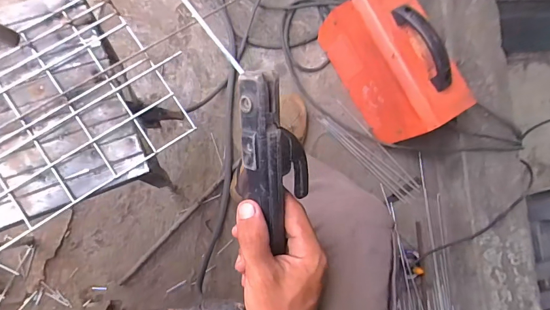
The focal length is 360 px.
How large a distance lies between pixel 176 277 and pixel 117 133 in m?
0.473

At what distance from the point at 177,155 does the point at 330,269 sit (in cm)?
56.7

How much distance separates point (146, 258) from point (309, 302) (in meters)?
0.602

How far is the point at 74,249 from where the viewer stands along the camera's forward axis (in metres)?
0.768

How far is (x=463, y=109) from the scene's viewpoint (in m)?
0.746

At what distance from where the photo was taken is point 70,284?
75.2 cm

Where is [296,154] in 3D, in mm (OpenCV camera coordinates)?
(19, 0, 327)

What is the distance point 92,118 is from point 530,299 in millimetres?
958

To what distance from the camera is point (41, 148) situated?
1.366 ft

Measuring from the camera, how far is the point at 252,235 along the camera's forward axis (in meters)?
0.283

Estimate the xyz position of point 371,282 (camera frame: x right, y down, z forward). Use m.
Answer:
(0.095, 0.127, 0.360)

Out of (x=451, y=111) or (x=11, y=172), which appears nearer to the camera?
(x=11, y=172)

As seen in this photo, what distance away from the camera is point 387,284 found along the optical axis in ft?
1.223

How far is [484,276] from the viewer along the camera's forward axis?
2.709 ft

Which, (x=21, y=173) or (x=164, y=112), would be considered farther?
(x=164, y=112)

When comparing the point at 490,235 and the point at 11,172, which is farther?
the point at 490,235

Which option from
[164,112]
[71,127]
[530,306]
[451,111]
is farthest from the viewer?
[530,306]

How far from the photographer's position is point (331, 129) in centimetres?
90.3

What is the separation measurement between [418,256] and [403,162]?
0.234m

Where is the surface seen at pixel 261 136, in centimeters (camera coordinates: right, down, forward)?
(-1.1, -1.4, 27.4)

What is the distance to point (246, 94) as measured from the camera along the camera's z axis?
0.267m

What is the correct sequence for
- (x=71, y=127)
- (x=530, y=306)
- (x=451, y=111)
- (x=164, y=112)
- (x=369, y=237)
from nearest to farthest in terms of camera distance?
(x=369, y=237) < (x=71, y=127) < (x=164, y=112) < (x=451, y=111) < (x=530, y=306)

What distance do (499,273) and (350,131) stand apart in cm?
46.0
